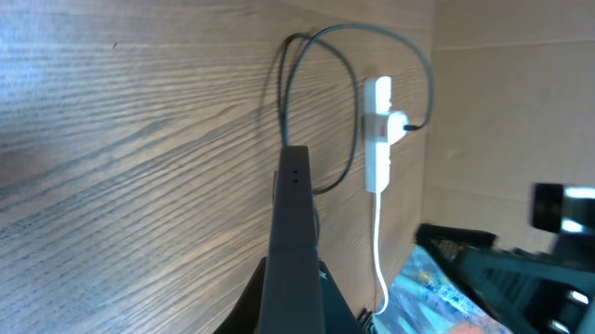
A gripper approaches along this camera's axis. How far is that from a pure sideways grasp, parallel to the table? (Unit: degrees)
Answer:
36
